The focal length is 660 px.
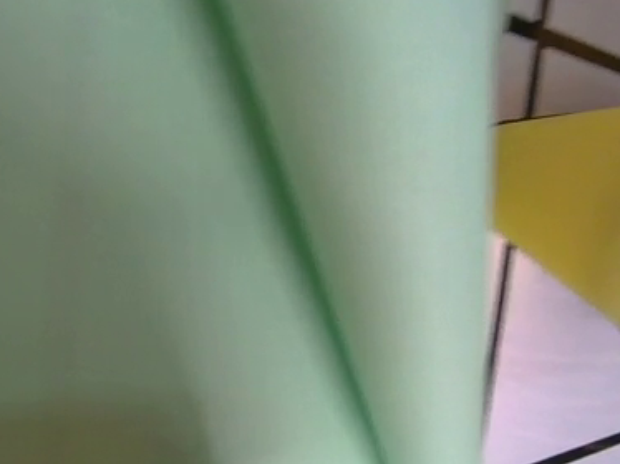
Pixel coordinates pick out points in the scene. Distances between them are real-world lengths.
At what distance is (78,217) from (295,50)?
39 mm

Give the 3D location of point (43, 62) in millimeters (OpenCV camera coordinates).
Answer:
(-31, -20, 74)

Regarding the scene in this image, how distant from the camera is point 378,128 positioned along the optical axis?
105 millimetres

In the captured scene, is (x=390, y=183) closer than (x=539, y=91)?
Yes

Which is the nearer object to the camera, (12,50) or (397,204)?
(12,50)

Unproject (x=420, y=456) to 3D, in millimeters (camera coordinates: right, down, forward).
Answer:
(20, 41, 121)

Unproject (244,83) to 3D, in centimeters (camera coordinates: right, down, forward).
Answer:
(-0.9, -2.1, 9.4)

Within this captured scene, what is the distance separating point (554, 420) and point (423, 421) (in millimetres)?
70

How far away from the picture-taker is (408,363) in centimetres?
11.5

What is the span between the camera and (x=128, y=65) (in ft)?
0.268

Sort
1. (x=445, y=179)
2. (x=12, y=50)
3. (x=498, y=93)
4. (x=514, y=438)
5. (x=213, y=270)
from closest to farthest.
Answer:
(x=12, y=50), (x=213, y=270), (x=445, y=179), (x=498, y=93), (x=514, y=438)

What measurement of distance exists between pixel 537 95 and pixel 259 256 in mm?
79

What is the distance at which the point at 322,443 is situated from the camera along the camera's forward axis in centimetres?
11.4

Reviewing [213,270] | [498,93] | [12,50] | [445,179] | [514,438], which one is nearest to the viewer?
[12,50]

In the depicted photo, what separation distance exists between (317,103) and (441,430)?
6.3 centimetres

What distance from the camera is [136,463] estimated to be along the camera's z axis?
0.292ft

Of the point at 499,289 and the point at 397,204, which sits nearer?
the point at 397,204

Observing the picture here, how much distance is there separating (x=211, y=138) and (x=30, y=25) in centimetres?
2.8

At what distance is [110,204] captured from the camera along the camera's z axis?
3.22 inches

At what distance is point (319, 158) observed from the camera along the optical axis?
101 millimetres

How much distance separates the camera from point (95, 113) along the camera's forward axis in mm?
79

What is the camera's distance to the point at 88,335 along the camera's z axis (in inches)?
3.22
